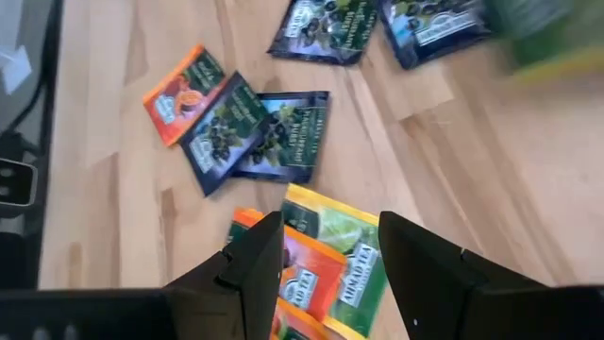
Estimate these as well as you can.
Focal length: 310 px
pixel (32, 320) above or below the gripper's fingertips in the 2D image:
below
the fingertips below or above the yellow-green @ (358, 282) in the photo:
above
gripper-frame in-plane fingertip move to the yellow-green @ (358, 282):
1.6 cm to the right / 5.7 cm down
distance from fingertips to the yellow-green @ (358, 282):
6.9 cm
